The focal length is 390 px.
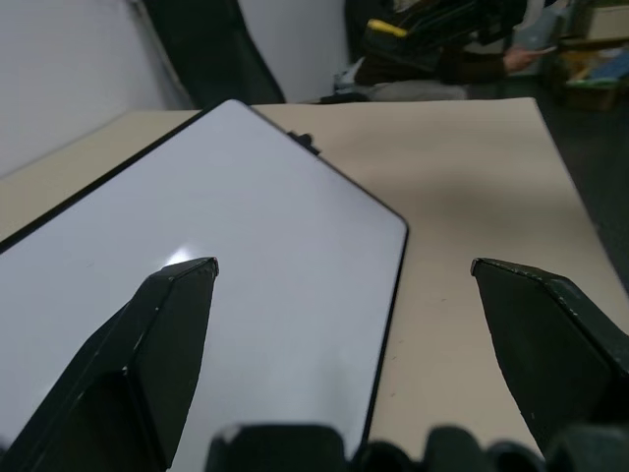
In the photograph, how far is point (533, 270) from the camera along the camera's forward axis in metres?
0.082

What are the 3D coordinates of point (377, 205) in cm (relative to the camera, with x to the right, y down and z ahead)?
(5.6, -2.9, 34.4)

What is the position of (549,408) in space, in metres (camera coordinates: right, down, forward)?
(0.044, 0.032, 0.072)

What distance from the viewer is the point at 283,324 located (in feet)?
0.727

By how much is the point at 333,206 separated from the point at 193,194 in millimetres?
115

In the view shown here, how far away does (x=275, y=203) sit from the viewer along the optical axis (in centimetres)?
27.8

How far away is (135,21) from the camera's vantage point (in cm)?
80.6

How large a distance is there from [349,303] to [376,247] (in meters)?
0.067

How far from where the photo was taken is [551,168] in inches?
16.74

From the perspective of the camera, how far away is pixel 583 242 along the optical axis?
12.74 inches

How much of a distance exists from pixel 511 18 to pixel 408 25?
0.244 ft

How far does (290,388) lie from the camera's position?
0.657 feet

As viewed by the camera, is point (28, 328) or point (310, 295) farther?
point (310, 295)

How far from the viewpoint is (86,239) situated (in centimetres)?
19.0

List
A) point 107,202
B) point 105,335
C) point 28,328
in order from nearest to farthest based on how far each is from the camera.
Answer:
point 105,335
point 28,328
point 107,202

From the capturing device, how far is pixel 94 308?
174mm

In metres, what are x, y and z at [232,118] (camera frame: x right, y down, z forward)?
(-0.065, -0.095, 0.308)

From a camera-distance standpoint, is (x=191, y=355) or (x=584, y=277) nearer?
(x=191, y=355)

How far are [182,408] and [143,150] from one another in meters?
0.206

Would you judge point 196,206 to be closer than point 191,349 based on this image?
No

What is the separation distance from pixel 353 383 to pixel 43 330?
0.507 ft

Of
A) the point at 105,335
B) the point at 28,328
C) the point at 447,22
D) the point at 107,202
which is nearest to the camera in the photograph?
the point at 105,335

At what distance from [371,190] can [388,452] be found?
0.379 meters
